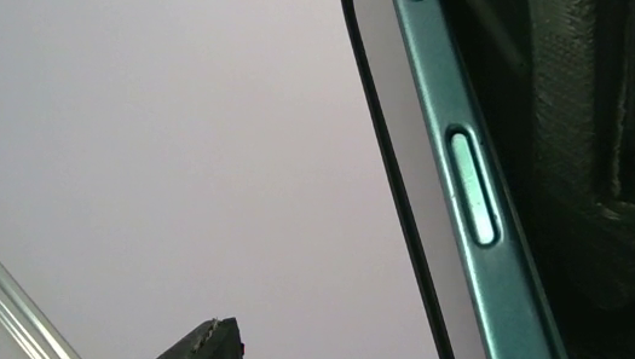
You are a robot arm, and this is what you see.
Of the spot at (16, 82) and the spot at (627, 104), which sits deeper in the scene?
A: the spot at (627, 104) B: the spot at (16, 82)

B: the spot at (16, 82)

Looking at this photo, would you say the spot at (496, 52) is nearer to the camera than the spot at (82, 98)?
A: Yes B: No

A: Yes

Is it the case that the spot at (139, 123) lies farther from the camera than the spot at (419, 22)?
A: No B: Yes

B: Yes

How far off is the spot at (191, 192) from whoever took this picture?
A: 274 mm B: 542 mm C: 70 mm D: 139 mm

B: 542 mm

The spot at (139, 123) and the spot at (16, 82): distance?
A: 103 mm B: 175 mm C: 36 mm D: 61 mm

B: 175 mm

